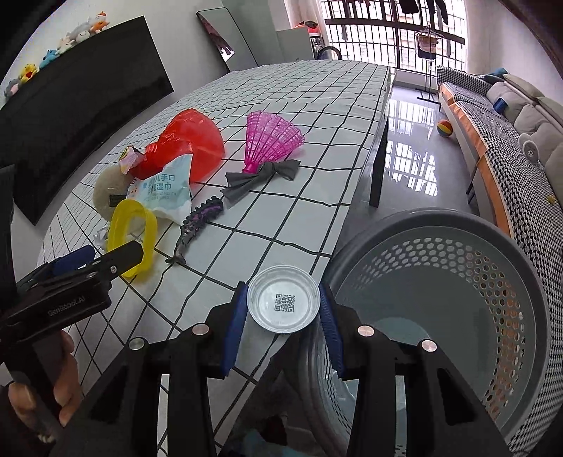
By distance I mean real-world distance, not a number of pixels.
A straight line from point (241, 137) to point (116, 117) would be 1.450 metres long.
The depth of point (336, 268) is 0.169 metres.
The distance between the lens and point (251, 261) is 0.158 metres.
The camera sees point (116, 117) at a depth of 0.969 metres.
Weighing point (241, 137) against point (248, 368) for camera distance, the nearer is point (248, 368).
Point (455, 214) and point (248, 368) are 0.230 metres apart.
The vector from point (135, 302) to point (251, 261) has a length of 0.117 metres.
